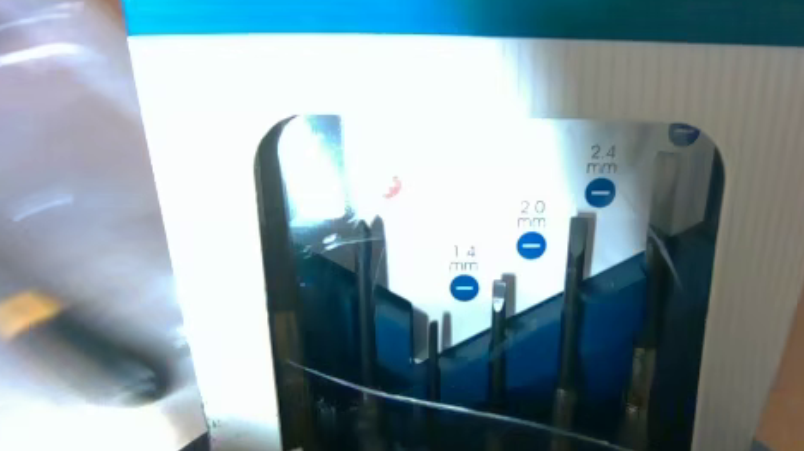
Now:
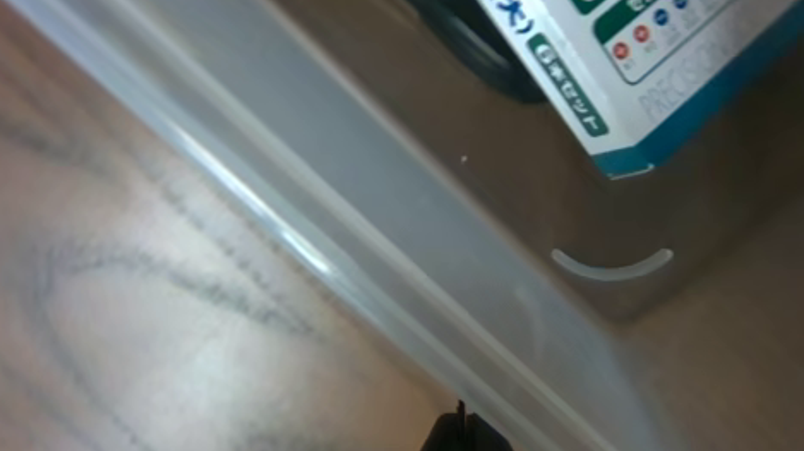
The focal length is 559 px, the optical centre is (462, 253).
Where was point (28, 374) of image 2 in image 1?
out of view
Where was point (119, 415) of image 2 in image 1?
out of view
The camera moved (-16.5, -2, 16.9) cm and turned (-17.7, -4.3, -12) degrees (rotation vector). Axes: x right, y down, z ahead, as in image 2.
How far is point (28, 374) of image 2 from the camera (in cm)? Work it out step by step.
Same point in image 1: out of view, so can't triangulate
Depth by eye ≈ 18.5 cm
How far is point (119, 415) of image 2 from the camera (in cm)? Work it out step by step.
Same point in image 1: out of view, so can't triangulate
Depth by eye ≈ 19.0 cm
